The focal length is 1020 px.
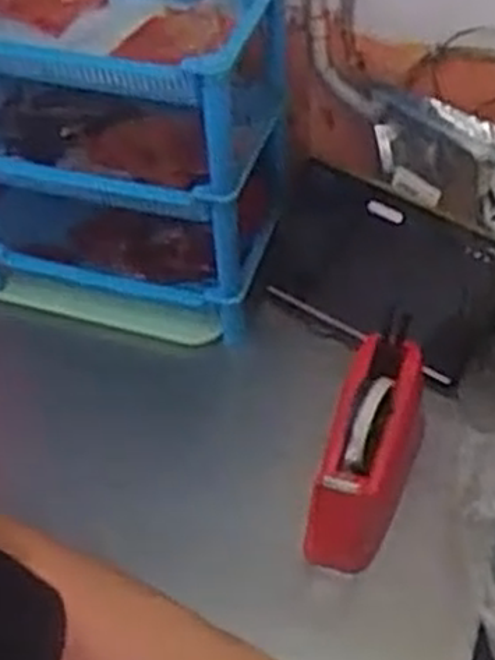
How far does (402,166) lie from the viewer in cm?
109.2

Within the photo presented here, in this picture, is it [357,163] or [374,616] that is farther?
[357,163]

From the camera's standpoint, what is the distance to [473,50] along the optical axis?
1061mm

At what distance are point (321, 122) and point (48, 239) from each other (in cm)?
34.7

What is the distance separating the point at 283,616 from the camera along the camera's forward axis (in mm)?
904

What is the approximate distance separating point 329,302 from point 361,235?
0.10m

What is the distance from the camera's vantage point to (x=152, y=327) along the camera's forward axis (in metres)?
1.13

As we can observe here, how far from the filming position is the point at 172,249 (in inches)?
46.38

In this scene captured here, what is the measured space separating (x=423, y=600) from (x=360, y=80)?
563 mm

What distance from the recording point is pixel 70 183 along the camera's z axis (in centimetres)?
101.4

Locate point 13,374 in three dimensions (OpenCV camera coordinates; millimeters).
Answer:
(-264, 51, 1184)

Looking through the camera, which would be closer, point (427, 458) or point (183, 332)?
point (427, 458)

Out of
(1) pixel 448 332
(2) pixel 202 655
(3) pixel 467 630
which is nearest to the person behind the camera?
(2) pixel 202 655

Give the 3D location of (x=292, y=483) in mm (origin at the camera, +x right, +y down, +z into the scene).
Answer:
(45, 153, 1011)

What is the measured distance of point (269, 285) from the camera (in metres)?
1.17

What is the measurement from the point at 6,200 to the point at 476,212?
54.1 cm

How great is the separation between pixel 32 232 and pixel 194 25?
0.35 metres

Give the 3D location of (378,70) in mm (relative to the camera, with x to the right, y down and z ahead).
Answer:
(144, -283, 1108)

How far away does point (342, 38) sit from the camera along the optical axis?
3.586ft

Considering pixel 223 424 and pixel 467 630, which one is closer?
pixel 467 630

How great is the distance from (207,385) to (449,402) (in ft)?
0.86

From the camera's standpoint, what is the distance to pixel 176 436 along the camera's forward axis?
3.596ft

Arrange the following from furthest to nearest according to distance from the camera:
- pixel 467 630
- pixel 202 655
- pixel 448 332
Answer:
1. pixel 448 332
2. pixel 467 630
3. pixel 202 655
